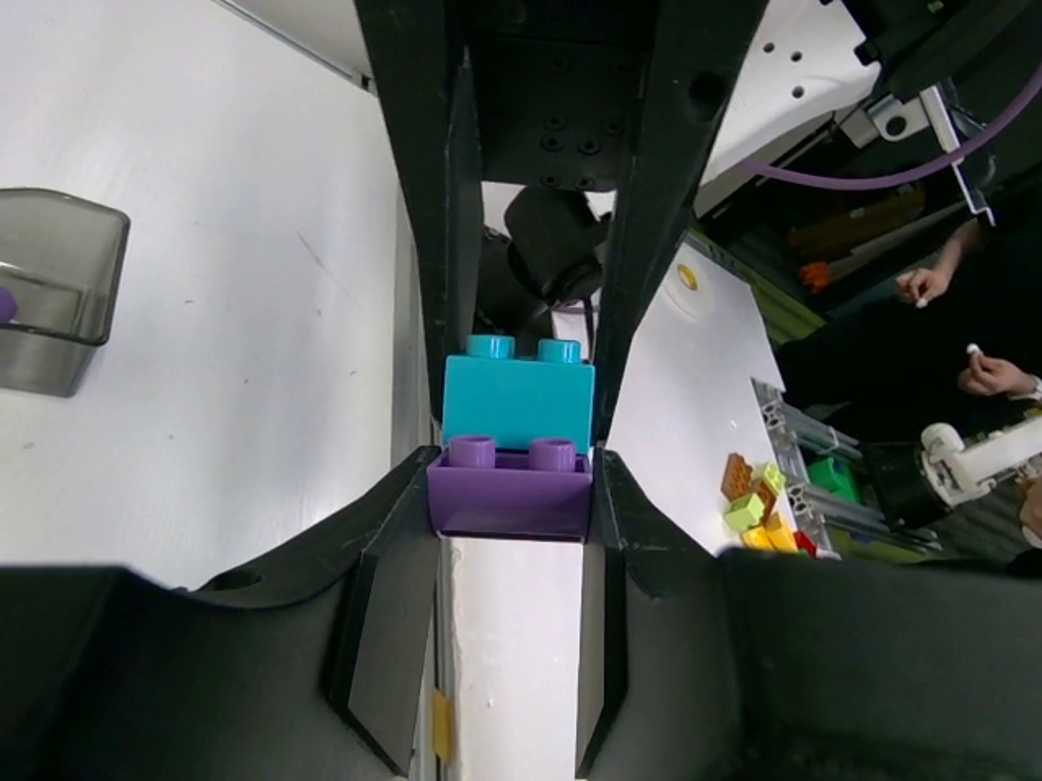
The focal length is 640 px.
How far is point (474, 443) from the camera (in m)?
0.127
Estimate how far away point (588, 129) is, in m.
0.165
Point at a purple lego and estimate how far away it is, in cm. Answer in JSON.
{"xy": [510, 488], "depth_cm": 12.4}
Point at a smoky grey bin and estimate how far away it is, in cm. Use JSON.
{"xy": [57, 285], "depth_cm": 34.2}
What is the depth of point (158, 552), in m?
0.317
